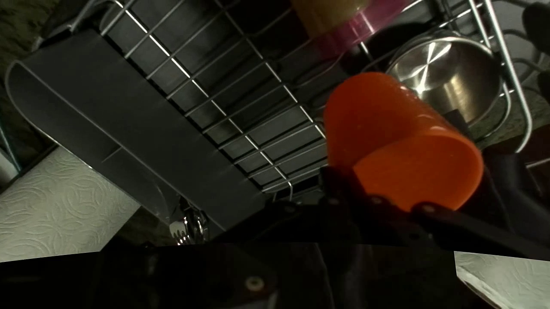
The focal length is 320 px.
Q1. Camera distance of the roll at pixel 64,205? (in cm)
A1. 39.4 cm

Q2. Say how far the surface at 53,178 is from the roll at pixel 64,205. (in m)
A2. 0.040 m

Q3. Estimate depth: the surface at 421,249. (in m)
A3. 0.091 m

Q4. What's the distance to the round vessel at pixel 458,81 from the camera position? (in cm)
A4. 26.4 cm

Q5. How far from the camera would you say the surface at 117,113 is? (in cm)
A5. 30.7 cm

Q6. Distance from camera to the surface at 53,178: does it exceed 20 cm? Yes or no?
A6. yes

